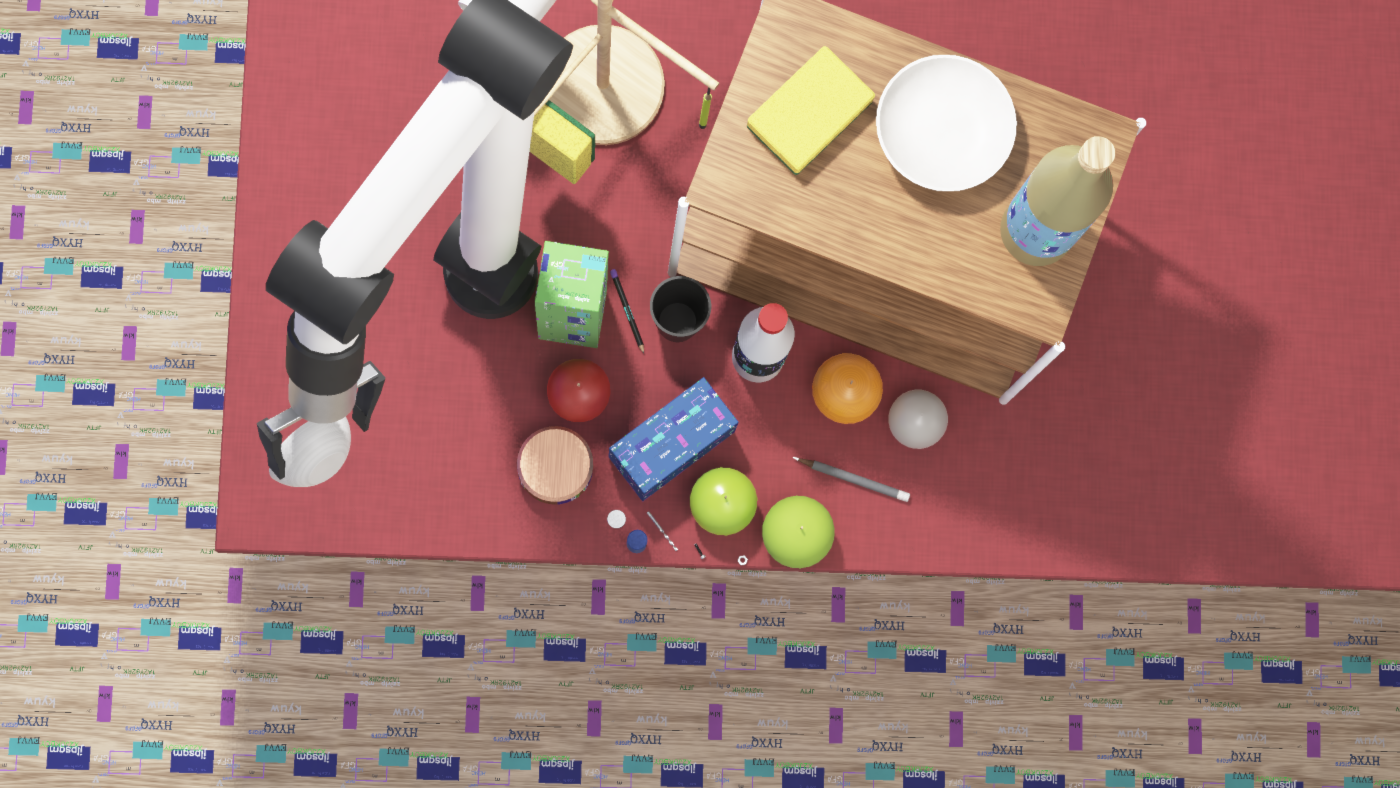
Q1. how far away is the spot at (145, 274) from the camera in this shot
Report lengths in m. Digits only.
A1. 3.54

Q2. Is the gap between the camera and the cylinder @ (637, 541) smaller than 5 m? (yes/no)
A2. yes

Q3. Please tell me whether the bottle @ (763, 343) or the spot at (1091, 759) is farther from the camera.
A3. spot at (1091, 759)

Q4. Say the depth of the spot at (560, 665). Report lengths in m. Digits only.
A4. 3.48

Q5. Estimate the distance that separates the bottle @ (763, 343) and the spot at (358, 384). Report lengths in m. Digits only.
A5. 0.45

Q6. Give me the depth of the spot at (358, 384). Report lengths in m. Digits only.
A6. 2.45

